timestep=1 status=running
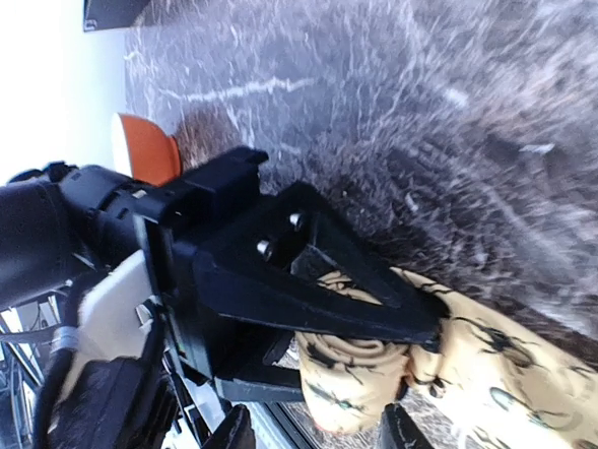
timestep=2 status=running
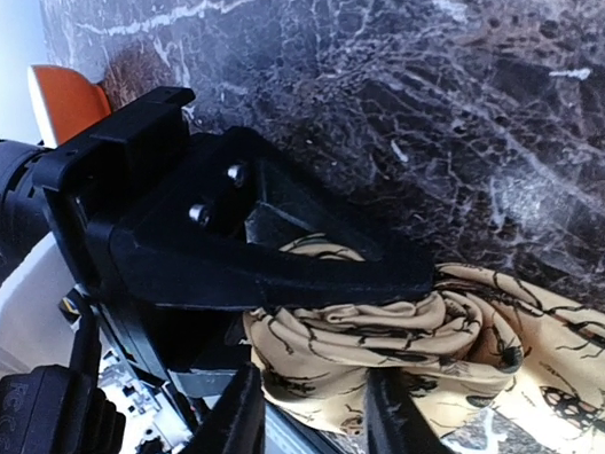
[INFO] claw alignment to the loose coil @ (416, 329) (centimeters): 3 to the right and 1 up
